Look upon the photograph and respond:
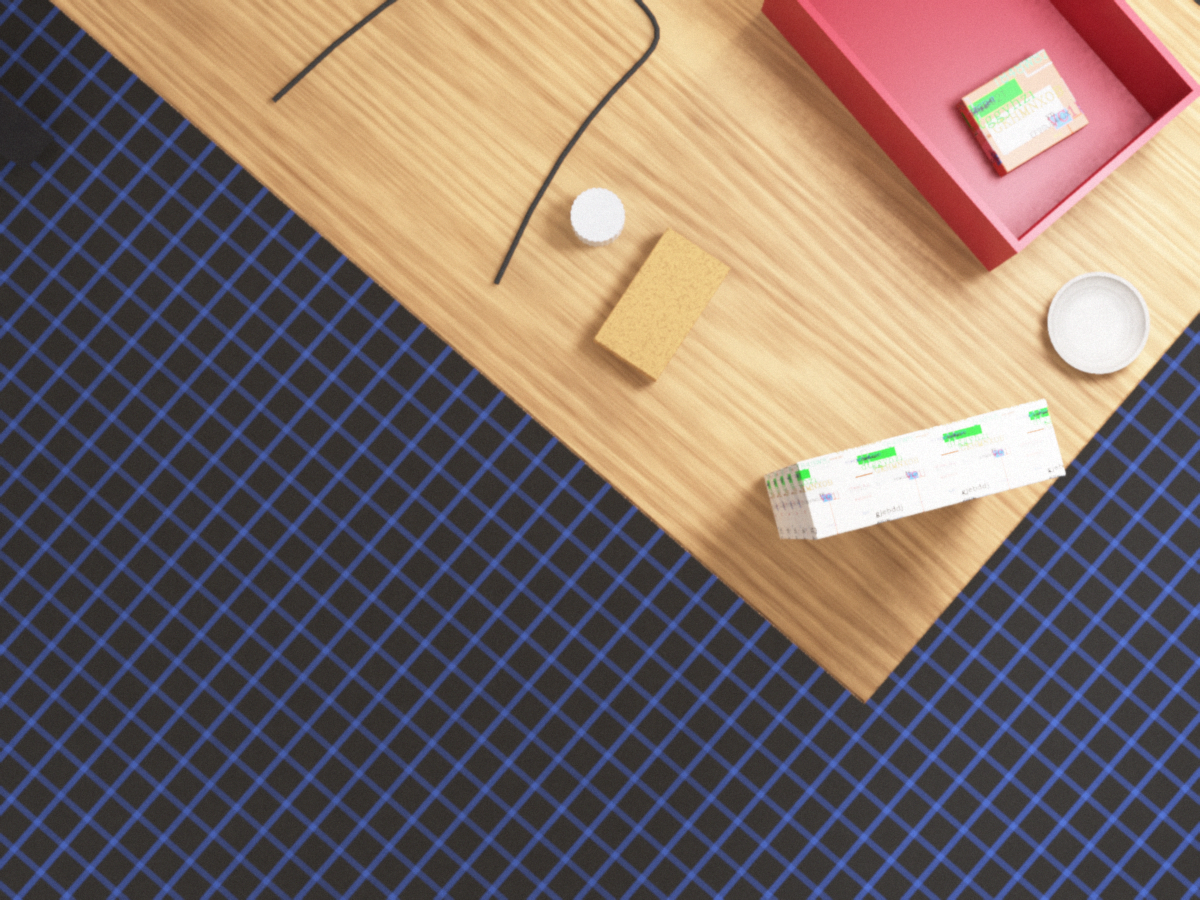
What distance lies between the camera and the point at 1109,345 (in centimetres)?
173.7

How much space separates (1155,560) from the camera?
2.600 metres

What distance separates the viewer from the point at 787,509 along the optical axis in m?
1.602

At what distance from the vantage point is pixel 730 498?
1.736 m

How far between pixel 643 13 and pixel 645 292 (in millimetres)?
247

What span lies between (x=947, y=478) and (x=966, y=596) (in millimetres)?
1191

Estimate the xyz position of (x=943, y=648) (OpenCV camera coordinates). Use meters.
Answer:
(0.440, 0.254, 2.595)

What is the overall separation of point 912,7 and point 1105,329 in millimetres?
323

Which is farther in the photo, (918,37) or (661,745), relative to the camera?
(661,745)

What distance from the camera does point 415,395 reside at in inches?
102.72

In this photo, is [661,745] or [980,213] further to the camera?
[661,745]

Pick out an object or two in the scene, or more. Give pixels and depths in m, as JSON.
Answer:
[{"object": "cap", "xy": [597, 217], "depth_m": 1.714}]

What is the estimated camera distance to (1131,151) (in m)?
1.627

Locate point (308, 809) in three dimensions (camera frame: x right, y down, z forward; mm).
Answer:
(-372, 459, 2587)

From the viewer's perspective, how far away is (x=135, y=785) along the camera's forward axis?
2.589m

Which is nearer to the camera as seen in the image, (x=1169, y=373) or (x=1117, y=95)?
(x=1117, y=95)

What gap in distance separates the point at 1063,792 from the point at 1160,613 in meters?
0.261

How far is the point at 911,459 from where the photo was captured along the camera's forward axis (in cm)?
144.1
